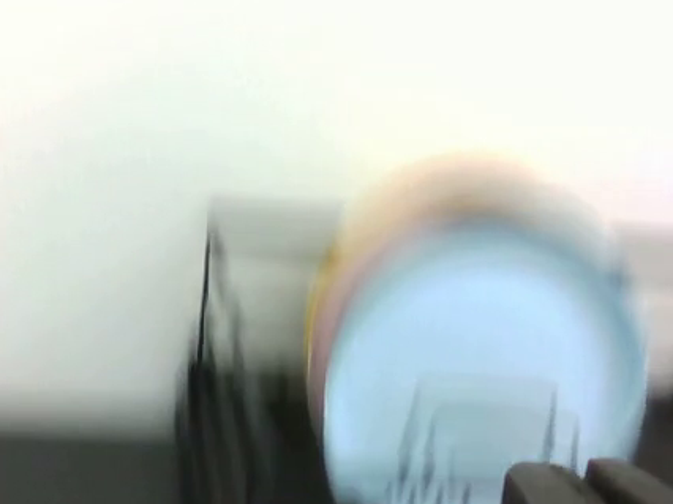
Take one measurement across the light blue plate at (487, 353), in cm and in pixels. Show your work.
Real size ≈ 20.6 cm
Edges: (339, 501), (610, 272)
Size in the image = sqrt((610 - 339)^2 + (501 - 272)^2) = 355 px
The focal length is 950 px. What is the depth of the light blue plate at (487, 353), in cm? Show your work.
Distance from the camera = focal length * real size / size in the image = 950 * 20.6 / 355 = 55.1 cm
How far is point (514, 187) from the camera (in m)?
0.68
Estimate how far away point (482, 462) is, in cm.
57.8
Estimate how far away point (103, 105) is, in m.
0.62
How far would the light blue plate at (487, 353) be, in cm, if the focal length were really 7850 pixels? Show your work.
Distance from the camera = focal length * real size / size in the image = 7850 * 20.6 / 355 = 455.5 cm
